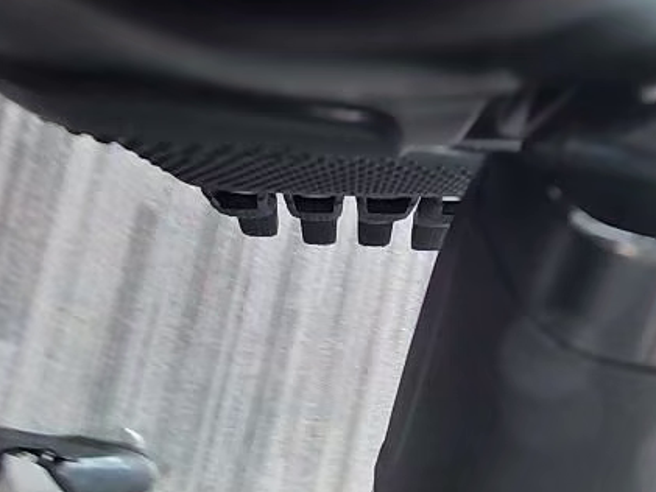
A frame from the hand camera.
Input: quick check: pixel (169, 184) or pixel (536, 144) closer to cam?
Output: Should be pixel (536, 144).
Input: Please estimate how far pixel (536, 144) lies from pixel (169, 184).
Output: It comes to 58.7 centimetres.
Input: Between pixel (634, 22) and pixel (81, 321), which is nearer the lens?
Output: Pixel (634, 22).
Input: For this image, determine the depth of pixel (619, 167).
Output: Somewhere near 4.2 centimetres.
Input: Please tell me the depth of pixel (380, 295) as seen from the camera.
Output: Somewhere near 68.7 centimetres.
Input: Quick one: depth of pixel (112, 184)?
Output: Maybe 56.7 centimetres.
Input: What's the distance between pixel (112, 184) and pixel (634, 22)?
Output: About 59.6 centimetres, straight-line.
